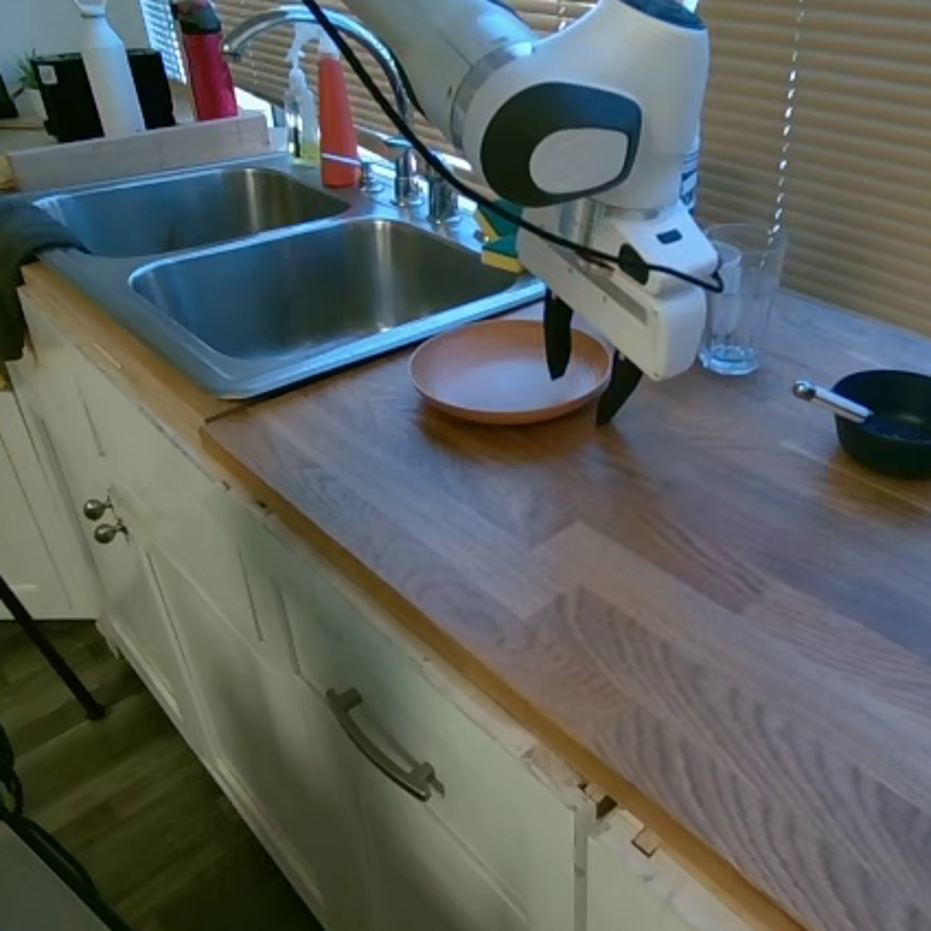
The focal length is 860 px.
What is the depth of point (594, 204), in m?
0.61
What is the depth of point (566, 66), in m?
0.52
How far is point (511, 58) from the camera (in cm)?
52.6
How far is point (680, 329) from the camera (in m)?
0.63
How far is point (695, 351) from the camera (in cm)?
65.9
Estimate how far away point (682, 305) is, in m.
0.63
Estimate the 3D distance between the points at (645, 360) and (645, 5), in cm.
24.8
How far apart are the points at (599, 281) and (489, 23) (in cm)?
20.5
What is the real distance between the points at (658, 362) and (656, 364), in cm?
0.5
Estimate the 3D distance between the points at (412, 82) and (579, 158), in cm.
14.1
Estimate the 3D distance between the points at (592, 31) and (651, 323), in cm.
20.6
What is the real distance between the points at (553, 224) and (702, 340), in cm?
15.9
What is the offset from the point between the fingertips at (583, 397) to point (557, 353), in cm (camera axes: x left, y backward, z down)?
2.4, 0.3, -4.0
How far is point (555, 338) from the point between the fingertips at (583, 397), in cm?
6.0
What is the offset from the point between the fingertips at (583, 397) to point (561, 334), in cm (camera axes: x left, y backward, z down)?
2.0, 1.8, -5.6
